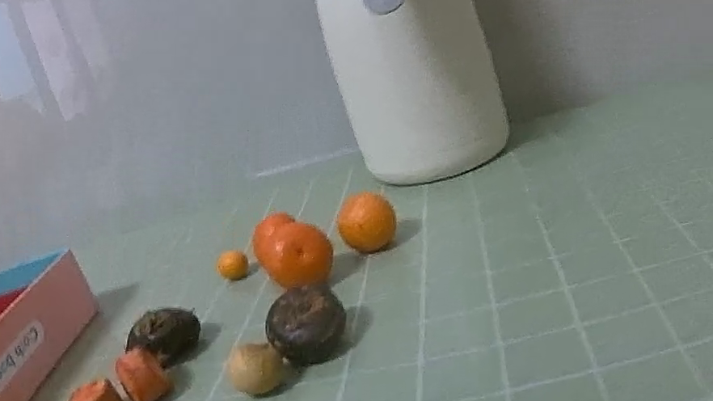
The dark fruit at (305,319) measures 0.04 m across.
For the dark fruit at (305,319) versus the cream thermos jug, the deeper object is the cream thermos jug.
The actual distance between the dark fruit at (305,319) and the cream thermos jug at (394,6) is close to 0.21 m.
